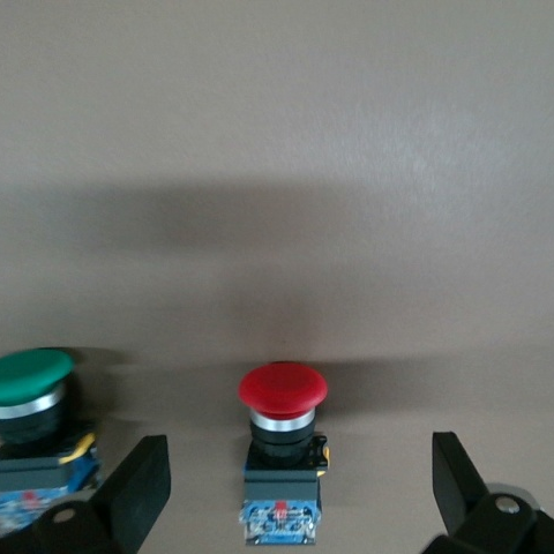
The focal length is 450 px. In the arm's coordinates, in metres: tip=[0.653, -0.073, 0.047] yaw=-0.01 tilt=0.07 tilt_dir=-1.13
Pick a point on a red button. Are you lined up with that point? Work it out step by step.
Red button: pixel (283, 450)
Where the gripper would land: (302, 411)
Gap right in the picture ≈ -0.008 m
Gap up in the picture ≈ -0.019 m
Picture right, in the arm's axes = (cos(yaw), sin(yaw)) = (cos(-0.01), sin(-0.01)) = (1.000, -0.010)
Picture up, in the arm's axes = (-sin(yaw), cos(yaw)) = (0.010, 1.000)
Move = gap right × picture right + gap up × picture up = -0.008 × (1.000, -0.010) + (-0.019) × (0.010, 1.000) = (-0.008, -0.019) m
New position = tip + move = (0.653, -0.073) + (-0.008, -0.019) = (0.645, -0.092) m
Length of the move = √((-0.008)² + (-0.019)²) = 0.021 m
Lined up (within 0.02 m)? 0.021 ≥ 0.02, so no
